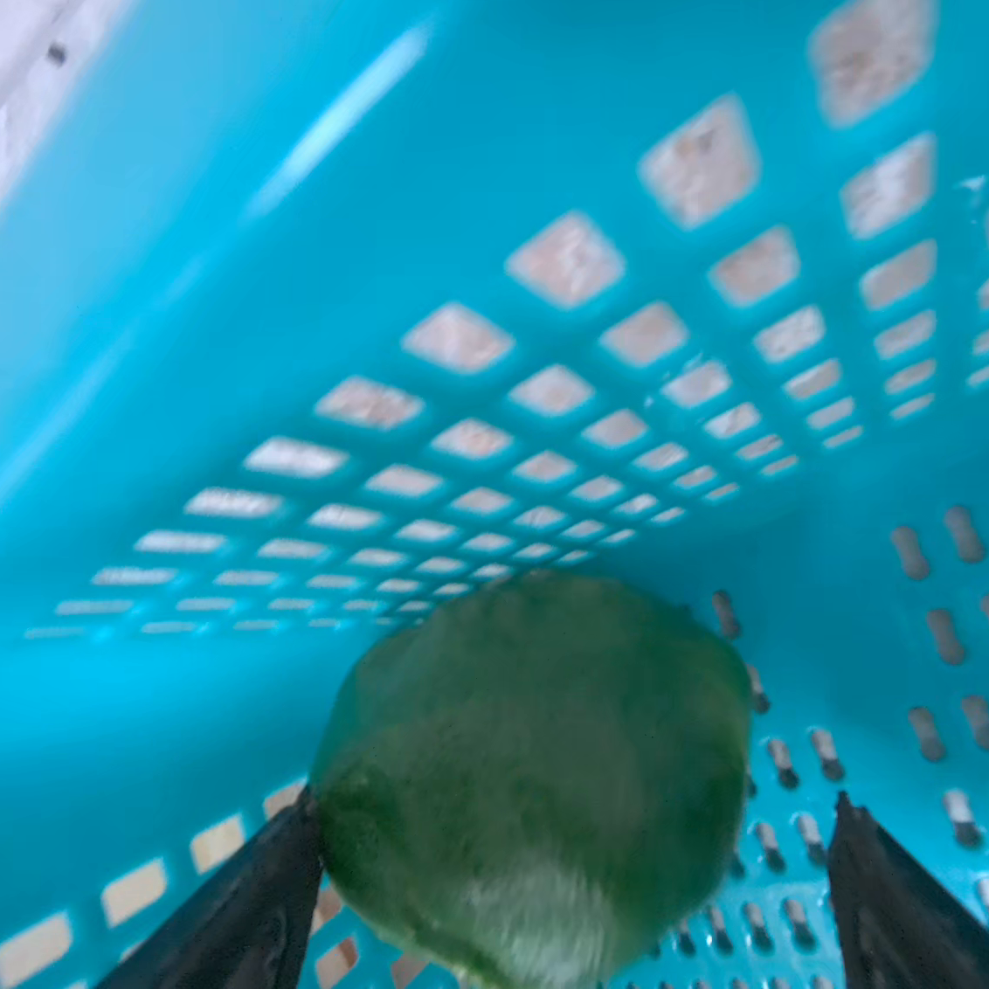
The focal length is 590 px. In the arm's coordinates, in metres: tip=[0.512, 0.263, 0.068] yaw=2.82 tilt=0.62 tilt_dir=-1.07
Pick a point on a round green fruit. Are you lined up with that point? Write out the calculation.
Round green fruit: at (532, 776)
Where the gripper would land, going straight down: (583, 820)
Error right in the picture ~ -0.005 m
Error up in the picture ~ 0.009 m
Picture right, in the arm's axes = (cos(yaw), sin(yaw)) = (cos(2.82), sin(2.82)) = (-0.949, 0.316)
Picture up, in the arm's axes = (-sin(yaw), cos(yaw)) = (-0.316, -0.949)
Move = error right * picture right + error up * picture up = -0.005 * (-0.949, 0.316) + 0.009 * (-0.316, -0.949) = (0.002, -0.010) m
New position = tip + move = (0.512, 0.263) + (0.002, -0.010) = (0.514, 0.253) m
Length of the move = sqrt(0.002**2 + (-0.010)**2) = 0.010 m
Lined up (within 0.02 m)? 0.010 < 0.02, so yes
